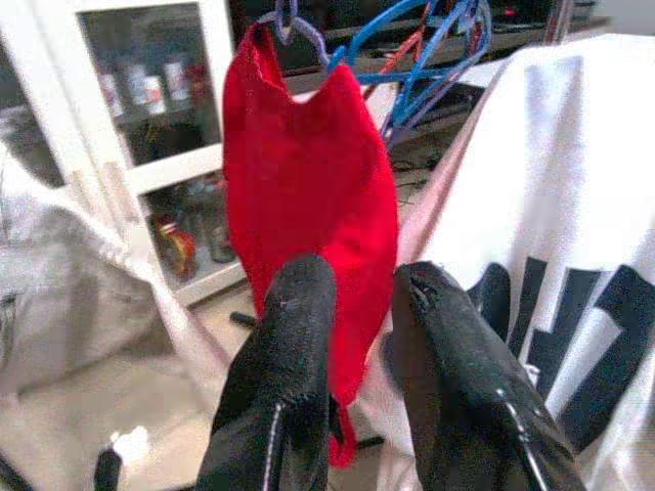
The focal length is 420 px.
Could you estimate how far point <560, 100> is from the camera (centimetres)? 21.0 cm.
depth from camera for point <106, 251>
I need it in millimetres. 290 mm.
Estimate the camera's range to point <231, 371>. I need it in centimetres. 6.5 cm.
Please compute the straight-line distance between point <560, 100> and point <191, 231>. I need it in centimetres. 98.8 cm.
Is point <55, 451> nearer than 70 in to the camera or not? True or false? True.
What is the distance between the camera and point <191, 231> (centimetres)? 107.6 cm.
